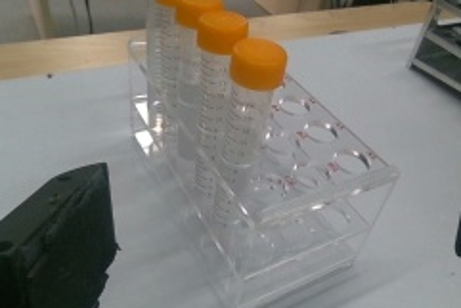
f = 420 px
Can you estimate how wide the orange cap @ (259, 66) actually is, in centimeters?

Around 2.0 centimeters, I'd say.

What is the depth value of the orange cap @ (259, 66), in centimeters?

Somewhere near 14.8 centimeters.

